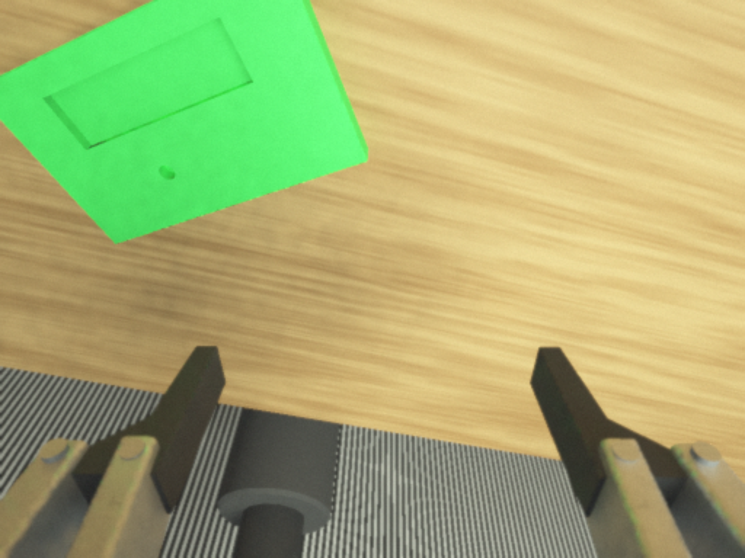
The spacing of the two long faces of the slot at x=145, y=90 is 1.9 cm.
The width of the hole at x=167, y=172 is 0.6 cm.
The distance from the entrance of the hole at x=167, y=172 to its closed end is 0.5 cm.
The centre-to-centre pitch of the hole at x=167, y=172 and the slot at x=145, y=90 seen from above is 2.9 cm.
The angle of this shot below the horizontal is 49 deg.
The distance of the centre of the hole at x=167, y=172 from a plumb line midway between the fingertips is 8.1 cm.
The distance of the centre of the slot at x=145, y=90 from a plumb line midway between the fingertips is 8.9 cm.
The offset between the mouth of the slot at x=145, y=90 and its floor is 0.4 cm.
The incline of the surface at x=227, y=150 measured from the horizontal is 0 deg.
